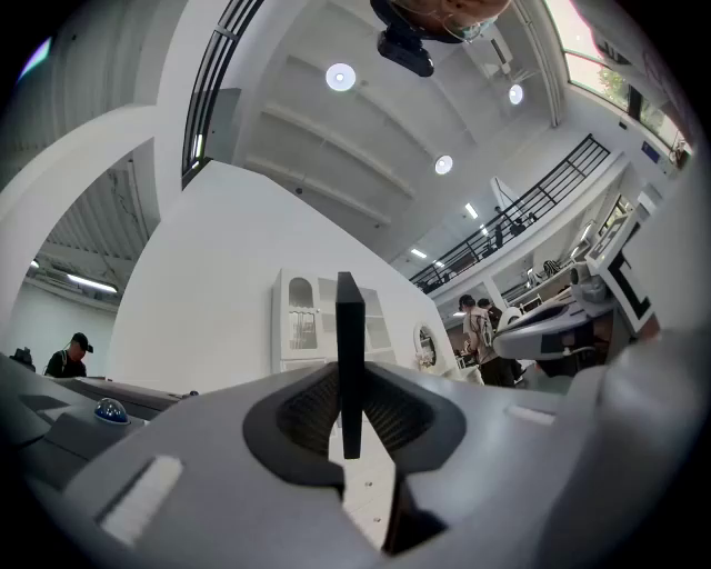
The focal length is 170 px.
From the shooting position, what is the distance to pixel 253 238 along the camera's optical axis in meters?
1.40

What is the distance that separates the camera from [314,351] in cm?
100.4

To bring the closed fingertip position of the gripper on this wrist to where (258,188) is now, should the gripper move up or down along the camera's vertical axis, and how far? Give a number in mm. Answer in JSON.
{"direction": "up", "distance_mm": 1193}

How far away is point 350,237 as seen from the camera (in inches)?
95.42

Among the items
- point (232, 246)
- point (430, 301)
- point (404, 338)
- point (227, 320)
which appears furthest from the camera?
point (430, 301)

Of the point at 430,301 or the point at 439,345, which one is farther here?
the point at 430,301

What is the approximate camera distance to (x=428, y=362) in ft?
6.05

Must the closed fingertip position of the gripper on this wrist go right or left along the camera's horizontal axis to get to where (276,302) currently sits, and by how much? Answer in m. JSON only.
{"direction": "left", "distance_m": 0.551}

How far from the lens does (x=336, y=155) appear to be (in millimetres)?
3630

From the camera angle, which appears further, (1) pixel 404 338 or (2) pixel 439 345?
(2) pixel 439 345

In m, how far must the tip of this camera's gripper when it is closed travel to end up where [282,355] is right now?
0.94

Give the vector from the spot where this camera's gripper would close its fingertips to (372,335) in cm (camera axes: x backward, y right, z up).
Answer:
(-148.3, 17.9, -46.9)

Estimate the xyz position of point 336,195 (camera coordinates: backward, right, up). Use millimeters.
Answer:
(-4456, -502, 2487)

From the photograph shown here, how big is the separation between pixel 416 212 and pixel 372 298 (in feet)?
14.93

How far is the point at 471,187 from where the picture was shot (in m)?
3.93

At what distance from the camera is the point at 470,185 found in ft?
12.80

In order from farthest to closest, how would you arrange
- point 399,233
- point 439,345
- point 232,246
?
point 399,233, point 439,345, point 232,246

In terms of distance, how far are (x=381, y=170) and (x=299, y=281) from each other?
422.8 centimetres

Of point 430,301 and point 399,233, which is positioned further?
point 399,233

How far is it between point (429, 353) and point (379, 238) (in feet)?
14.63

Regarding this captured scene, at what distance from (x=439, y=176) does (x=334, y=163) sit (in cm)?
293.0

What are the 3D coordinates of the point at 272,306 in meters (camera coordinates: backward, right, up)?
(-1.159, -0.597, -0.179)

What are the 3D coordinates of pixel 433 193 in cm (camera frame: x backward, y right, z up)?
(-448.6, 244.4, 269.1)

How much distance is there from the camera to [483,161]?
3.27m

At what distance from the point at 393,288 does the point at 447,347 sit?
4.869 ft

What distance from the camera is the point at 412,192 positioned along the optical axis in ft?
15.05

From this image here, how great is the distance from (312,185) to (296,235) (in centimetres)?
322.6
